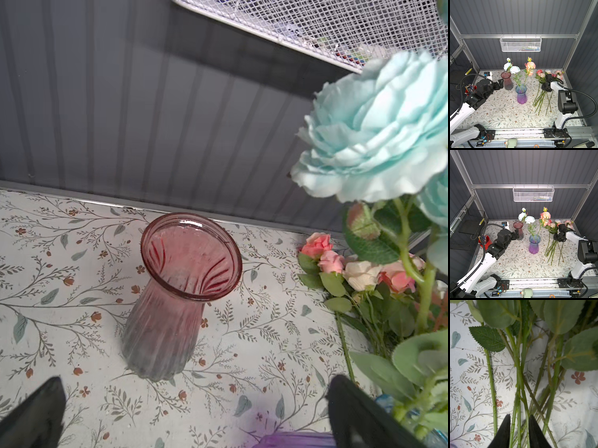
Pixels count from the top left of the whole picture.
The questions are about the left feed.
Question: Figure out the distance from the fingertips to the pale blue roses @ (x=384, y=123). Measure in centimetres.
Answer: 11.8 cm

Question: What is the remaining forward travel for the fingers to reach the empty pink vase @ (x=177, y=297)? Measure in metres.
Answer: 0.117 m

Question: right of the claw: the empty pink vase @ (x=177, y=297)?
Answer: No

